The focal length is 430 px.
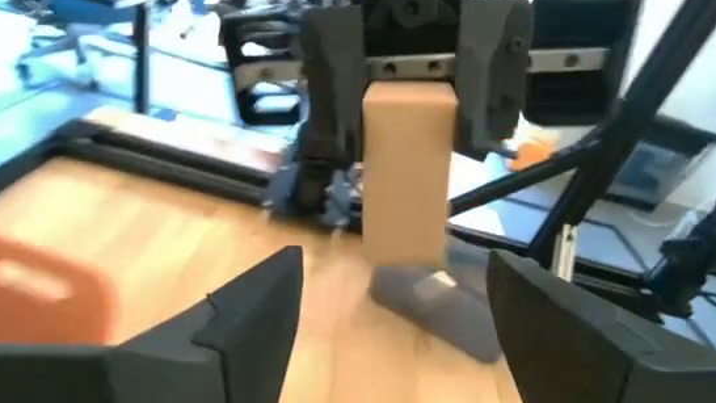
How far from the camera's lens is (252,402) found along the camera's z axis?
7.2cm

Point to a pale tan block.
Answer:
(408, 167)

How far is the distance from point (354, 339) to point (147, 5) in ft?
6.72

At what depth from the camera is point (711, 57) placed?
9.166 feet

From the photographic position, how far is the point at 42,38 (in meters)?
2.75

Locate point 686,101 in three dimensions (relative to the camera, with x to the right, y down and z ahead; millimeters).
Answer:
(2329, -707, 2979)

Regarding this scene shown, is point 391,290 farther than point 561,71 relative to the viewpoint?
Yes

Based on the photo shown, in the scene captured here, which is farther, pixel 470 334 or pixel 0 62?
pixel 0 62

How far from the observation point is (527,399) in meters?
0.09

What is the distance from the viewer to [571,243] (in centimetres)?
62.7

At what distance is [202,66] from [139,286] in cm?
306.7

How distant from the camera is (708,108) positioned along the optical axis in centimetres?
293.6

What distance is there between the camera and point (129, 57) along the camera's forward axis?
9.877ft

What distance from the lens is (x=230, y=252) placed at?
0.55 meters

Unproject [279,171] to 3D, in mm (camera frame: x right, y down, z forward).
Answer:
(-125, -48, 676)

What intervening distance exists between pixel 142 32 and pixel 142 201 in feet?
5.99

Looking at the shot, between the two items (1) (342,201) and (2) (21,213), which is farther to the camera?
(1) (342,201)

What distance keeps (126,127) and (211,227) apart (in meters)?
0.26
